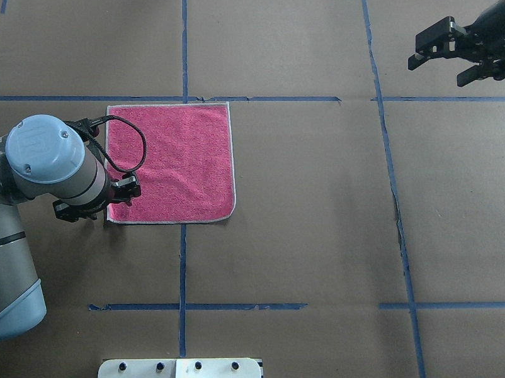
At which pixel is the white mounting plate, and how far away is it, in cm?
(219, 368), 71.0 cm
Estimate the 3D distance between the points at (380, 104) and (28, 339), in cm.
78.7
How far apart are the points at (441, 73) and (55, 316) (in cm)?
89.4
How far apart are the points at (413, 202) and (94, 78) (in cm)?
67.0
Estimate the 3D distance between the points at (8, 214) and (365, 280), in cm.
59.8
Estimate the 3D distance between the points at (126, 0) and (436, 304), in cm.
85.9
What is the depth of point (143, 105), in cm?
88.8
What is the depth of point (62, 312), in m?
0.752
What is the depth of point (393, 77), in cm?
91.9
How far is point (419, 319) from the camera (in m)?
0.754
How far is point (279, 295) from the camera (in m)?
0.763
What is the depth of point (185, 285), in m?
0.768
